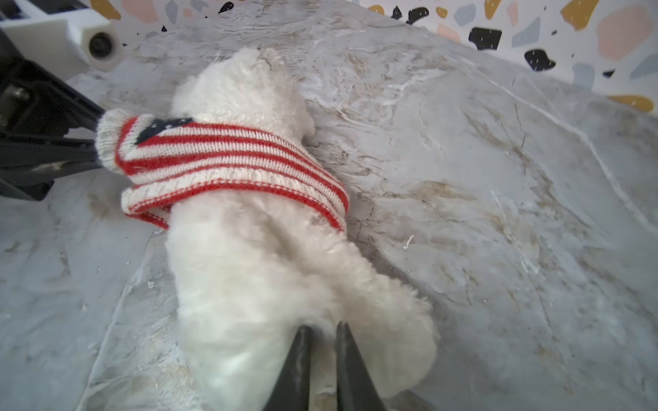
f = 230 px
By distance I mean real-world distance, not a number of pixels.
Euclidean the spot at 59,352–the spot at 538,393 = 35.5 centimeters
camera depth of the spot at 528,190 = 25.3 centimeters
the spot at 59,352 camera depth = 17.9 centimeters
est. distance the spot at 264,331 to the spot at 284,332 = 0.8 centimeters
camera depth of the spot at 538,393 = 16.2 centimeters
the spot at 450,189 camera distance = 25.6 centimeters
